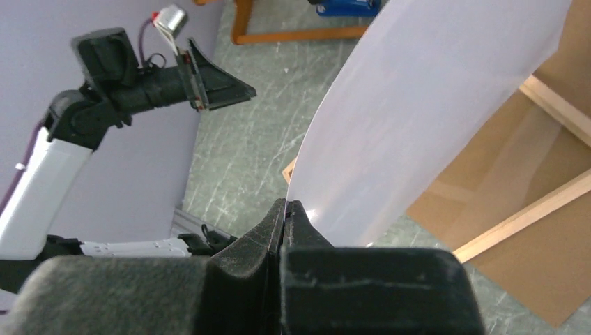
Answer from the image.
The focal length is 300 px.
3D distance between the spot at (186, 189) and the spot at (122, 208) (mm) ... 181
the spot at (122, 208) depth (from camera) (mm) ... 828
the spot at (186, 189) range from camera (mm) ... 938
the spot at (146, 122) depth (mm) ... 837
farther of the spot at (482, 206) and the spot at (114, 162) ... spot at (114, 162)
the spot at (120, 125) range from camera (mm) ... 434
the spot at (559, 106) camera depth (mm) ... 400
